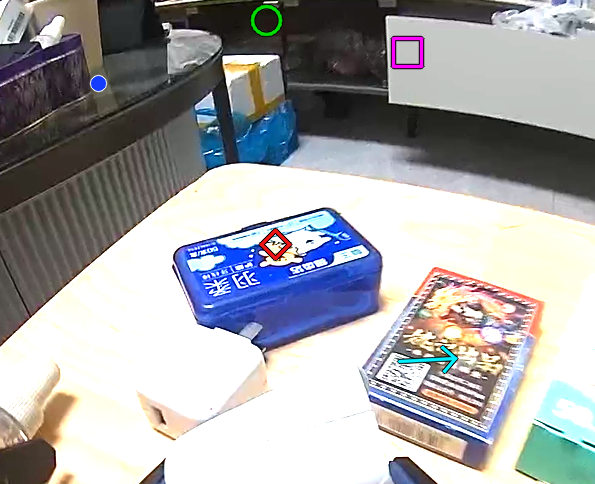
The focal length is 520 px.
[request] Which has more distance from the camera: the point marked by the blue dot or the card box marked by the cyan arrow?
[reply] The point marked by the blue dot
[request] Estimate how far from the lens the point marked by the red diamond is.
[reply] 248mm
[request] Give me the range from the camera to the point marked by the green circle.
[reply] 1322mm
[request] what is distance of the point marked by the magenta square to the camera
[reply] 1079mm
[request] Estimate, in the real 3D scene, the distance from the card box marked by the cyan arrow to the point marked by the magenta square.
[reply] 1016mm
